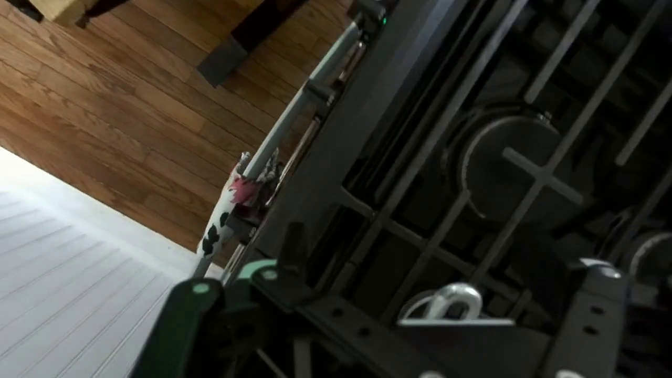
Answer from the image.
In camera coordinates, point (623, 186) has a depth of 38.3 centimeters.
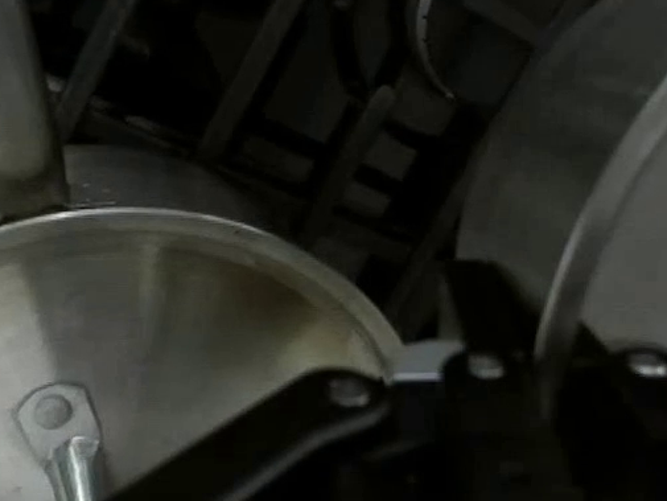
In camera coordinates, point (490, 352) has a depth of 13.2 centimeters.
